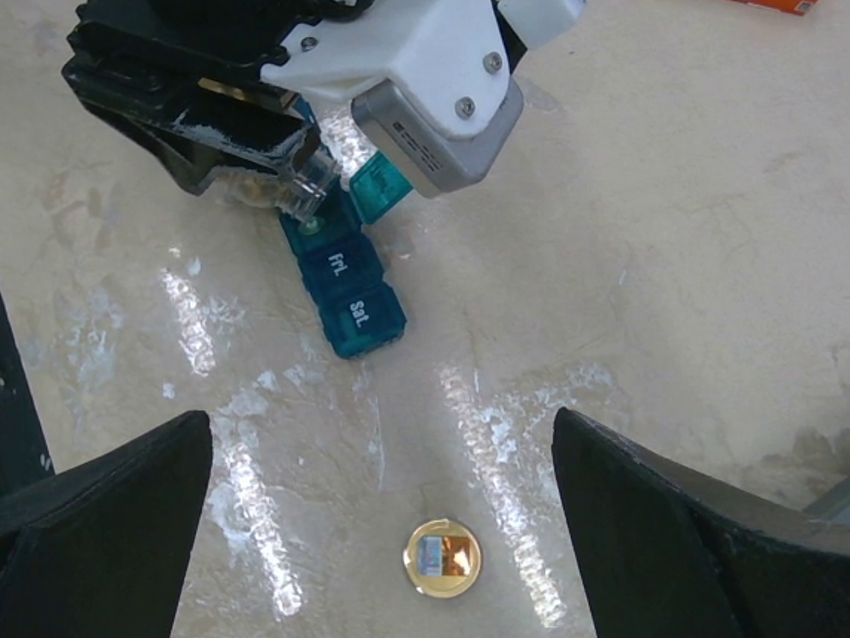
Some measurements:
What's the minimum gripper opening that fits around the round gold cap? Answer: 38 millimetres
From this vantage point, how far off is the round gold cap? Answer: 282 millimetres
